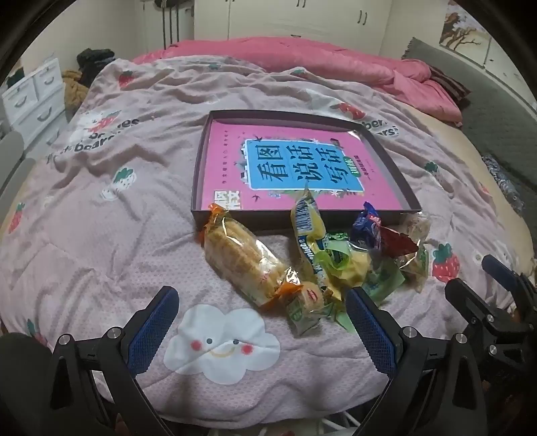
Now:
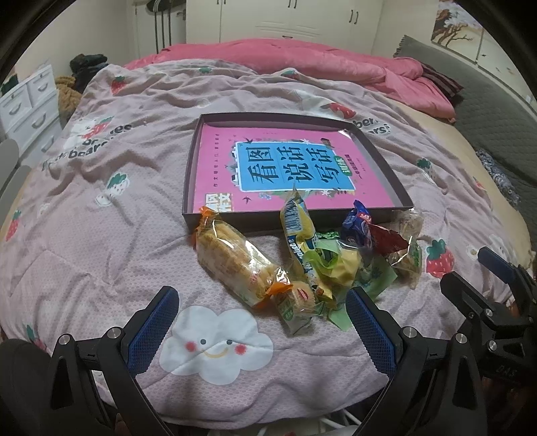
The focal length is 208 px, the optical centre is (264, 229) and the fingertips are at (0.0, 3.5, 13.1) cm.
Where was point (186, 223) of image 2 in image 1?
[194, 219]
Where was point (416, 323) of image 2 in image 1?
[421, 327]
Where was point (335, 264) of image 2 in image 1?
[345, 265]
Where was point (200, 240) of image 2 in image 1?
[209, 238]
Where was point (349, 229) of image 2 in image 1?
[360, 230]
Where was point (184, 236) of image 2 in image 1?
[192, 233]
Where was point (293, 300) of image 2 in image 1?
[303, 300]
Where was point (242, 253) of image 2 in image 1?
[252, 252]
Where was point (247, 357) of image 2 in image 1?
[253, 357]
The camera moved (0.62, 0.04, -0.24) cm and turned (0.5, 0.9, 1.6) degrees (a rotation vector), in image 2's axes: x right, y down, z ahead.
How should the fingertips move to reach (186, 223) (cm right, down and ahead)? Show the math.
In image 1: (194, 219)
Lens distortion: small
Without the rotation = (194, 219) rotated by (-0.5, -0.9, -1.6) degrees = (190, 223)
Parallax in x = 190 - 186 = 4 px, too small to triangulate
Estimated depth ≈ 20.2 cm
Right of the camera ≈ -8.0 cm
Down from the camera ≈ -0.7 cm
From the fingertips = (right, down, depth) - fingertips = (-8.0, -0.7, 20.2) - (0.0, 3.5, 13.1) = (-8.0, -4.2, 7.1) cm
Between the fingers? no
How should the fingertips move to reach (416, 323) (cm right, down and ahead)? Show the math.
In image 1: (421, 327)
Lens distortion: too large to triangulate
Estimated depth ≈ 17.0 cm
Right of the camera ≈ 17.3 cm
Down from the camera ≈ 10.6 cm
From the fingertips = (right, down, depth) - fingertips = (17.3, 10.6, 17.0) - (0.0, 3.5, 13.1) = (17.3, 7.1, 3.9) cm
Between the fingers? no
